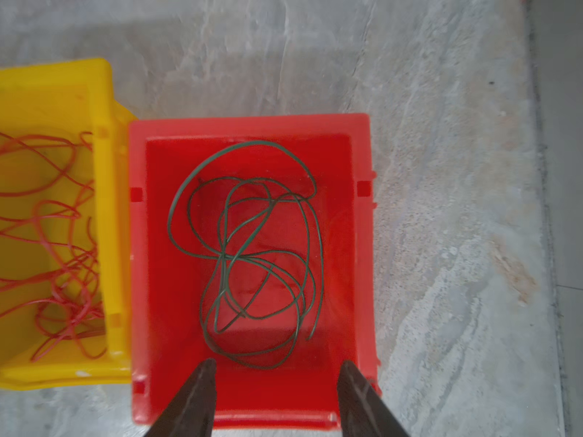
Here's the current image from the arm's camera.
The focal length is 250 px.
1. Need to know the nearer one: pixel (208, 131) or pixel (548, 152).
pixel (208, 131)
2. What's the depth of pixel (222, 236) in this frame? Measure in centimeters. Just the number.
19
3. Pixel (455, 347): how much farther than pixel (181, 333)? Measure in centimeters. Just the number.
5
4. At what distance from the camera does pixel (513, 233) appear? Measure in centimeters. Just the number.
21
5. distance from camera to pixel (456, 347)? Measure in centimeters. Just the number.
20
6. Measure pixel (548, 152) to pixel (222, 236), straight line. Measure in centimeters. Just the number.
27
